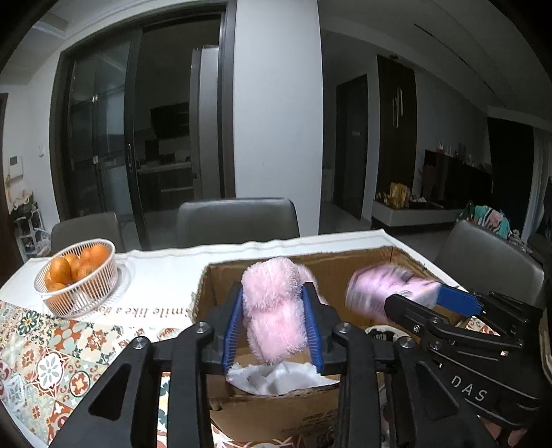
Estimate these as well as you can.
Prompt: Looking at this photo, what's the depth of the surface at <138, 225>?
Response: 1.39 m

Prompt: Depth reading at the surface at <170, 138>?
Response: 2.89 m

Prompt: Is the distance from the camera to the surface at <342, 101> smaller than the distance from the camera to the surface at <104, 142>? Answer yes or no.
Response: no

